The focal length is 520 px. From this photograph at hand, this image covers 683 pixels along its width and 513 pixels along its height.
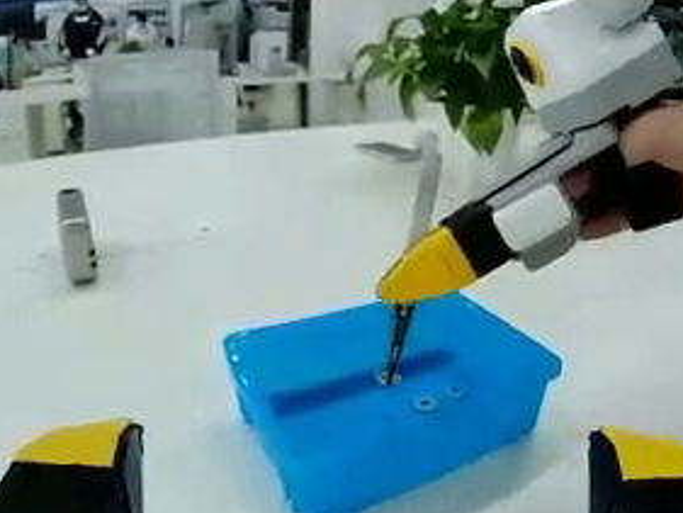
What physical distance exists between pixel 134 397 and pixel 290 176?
1.864 feet

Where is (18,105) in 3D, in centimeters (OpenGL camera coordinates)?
(-158.5, 66.4, -205.2)

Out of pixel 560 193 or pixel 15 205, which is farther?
pixel 15 205

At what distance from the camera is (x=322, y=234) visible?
606mm

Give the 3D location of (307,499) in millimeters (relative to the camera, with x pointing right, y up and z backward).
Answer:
(-17, -116, -224)

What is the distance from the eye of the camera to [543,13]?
21.3 centimetres

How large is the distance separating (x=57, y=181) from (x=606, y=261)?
34.07 inches

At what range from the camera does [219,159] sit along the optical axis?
949 millimetres

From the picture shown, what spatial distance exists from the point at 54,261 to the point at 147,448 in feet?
1.07

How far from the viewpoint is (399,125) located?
1273 mm

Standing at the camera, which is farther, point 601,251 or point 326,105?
point 326,105

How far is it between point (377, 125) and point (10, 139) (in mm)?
1899

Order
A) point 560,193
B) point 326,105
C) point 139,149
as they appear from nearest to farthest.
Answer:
1. point 560,193
2. point 139,149
3. point 326,105

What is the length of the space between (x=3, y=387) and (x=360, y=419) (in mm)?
260

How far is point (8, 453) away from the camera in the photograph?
0.26m

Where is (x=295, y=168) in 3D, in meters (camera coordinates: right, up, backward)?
(-0.081, 0.151, -0.880)

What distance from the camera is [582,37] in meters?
0.20

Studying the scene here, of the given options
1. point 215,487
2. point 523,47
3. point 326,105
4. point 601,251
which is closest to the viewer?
point 523,47

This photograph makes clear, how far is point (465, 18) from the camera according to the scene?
2.307 feet

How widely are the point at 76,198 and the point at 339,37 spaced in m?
2.99

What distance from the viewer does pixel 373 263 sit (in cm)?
53.5

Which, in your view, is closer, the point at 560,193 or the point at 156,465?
the point at 560,193

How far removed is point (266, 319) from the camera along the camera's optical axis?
43.1 centimetres
